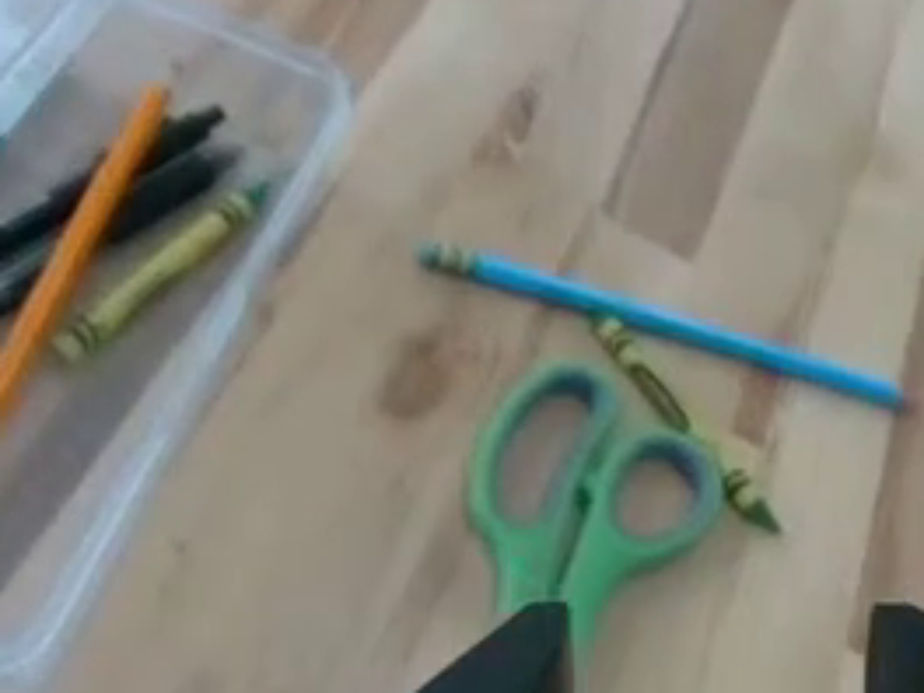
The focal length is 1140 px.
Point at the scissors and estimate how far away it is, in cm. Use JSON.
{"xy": [565, 551], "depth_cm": 33.3}
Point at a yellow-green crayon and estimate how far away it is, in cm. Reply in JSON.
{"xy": [222, 218], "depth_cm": 34.7}
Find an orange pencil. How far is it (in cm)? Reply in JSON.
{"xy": [89, 218], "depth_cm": 31.7}
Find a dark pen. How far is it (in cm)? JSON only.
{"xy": [5, 236], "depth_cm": 31.3}
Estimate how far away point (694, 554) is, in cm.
35.5
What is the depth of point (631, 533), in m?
0.347
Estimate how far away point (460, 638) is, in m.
0.315
